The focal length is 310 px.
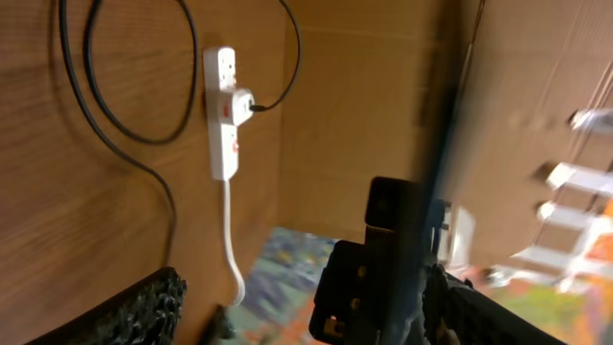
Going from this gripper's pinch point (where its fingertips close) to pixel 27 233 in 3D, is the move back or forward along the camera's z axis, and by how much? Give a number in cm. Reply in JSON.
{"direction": "forward", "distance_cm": 14.0}

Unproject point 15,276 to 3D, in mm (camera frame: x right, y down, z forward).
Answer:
(-219, 78, 232)

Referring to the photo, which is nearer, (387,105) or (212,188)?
(212,188)

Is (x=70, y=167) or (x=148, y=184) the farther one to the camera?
(x=148, y=184)

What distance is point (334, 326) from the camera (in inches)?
8.04

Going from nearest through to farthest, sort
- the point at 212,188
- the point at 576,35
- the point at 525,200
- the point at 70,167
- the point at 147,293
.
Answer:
the point at 147,293
the point at 70,167
the point at 212,188
the point at 576,35
the point at 525,200

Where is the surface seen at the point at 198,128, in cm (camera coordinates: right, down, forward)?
(-15.8, -6.5, 45.4)

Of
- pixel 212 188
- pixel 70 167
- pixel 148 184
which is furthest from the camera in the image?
pixel 212 188

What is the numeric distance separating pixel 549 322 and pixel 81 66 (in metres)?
1.291

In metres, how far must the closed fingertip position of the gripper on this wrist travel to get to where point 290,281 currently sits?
1.068

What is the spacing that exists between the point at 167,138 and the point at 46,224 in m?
0.164

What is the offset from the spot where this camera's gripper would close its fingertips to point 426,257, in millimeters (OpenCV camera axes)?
(57, 6, 50)

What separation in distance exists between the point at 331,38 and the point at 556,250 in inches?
33.25

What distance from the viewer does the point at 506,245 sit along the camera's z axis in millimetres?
884

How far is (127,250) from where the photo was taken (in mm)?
347

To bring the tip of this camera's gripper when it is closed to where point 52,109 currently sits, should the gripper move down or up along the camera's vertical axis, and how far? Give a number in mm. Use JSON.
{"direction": "up", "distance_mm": 83}

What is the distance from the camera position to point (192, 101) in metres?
0.420

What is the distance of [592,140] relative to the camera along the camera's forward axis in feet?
2.410

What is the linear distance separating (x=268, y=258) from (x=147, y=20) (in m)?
0.890

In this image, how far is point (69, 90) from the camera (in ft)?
0.817

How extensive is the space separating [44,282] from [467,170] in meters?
0.867

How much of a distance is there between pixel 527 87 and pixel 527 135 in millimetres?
117

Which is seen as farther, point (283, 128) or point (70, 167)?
point (283, 128)

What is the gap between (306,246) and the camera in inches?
40.62

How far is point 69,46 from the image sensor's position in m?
0.243

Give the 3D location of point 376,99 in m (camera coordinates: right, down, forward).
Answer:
(0.180, -0.192, 0.806)

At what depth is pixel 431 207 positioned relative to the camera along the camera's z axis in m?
0.130
